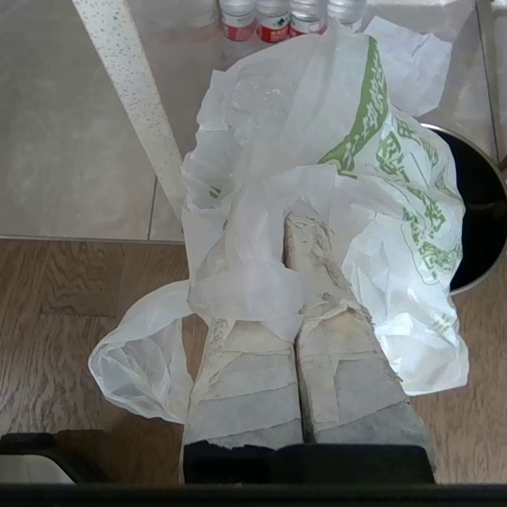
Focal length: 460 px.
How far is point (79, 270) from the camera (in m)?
0.78
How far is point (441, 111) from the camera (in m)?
0.85
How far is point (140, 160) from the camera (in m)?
0.84
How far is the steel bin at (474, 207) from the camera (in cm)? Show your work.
Real span: about 15.5 cm
Endpoints: (463, 138), (485, 275)
Span in pixels = sqrt((485 - 463)^2 + (275 - 138)^2) = 139 px
Distance = focal length * real span / span in pixels = 460 * 15.5 / 139 = 51.3 cm
